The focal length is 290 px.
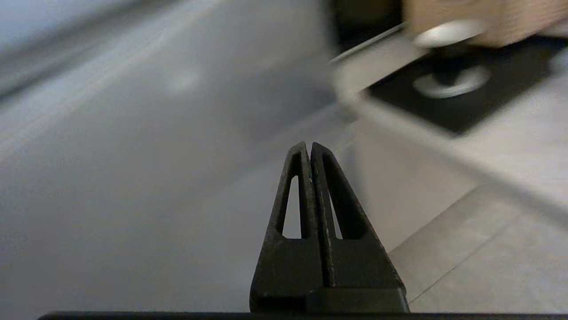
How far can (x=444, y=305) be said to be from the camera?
1.04 m
